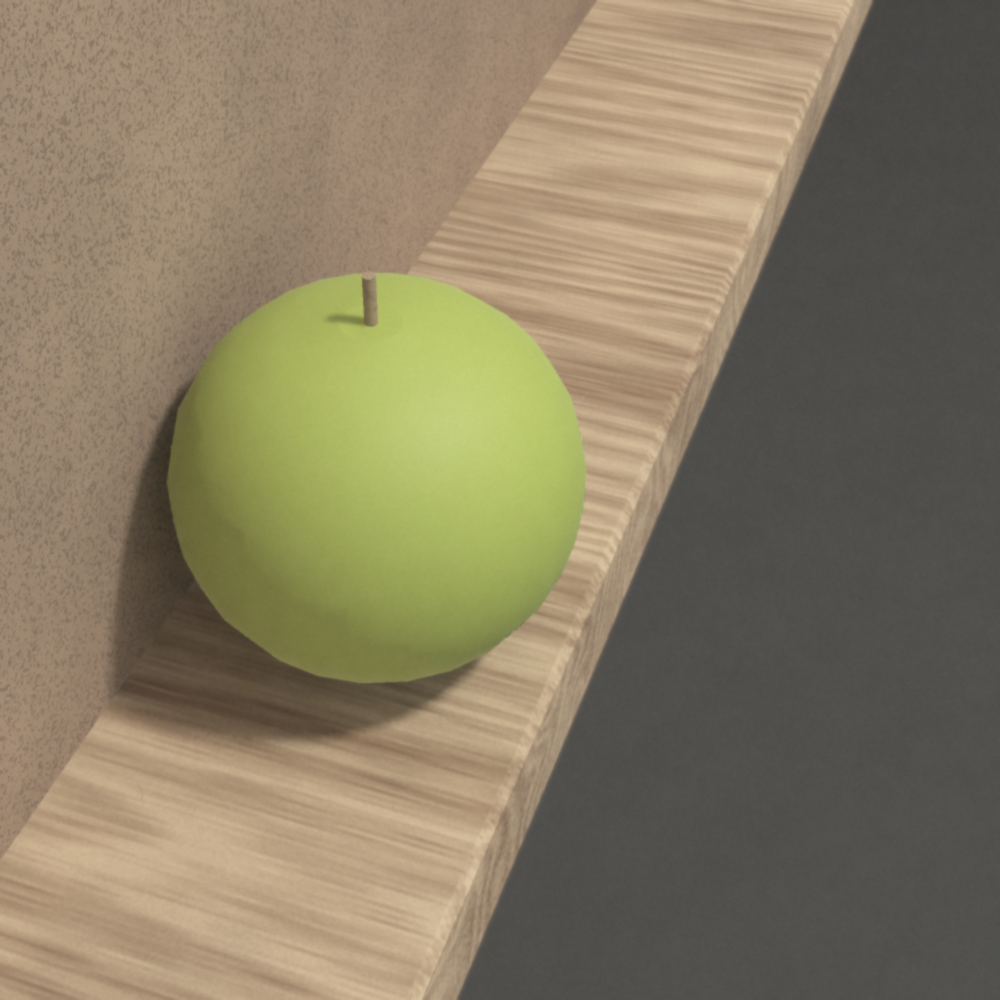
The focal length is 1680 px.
i need the depth for the point at (589,444)
(Unit: inches) -> 15.4
Could you work out the distance between the point at (301,558) and the point at (161,573) (inches)? -> 2.4
What's the range from the camera to the point at (61,965) (inches)? -> 11.3
Depth reading at the point at (161,573) (inches)? -> 13.4
Length of the straight line joining the point at (530,525) and the point at (140,85) (inches)? -> 4.0
In this picture, how far from the camera is the point at (530,525) (inches)? -> 11.8
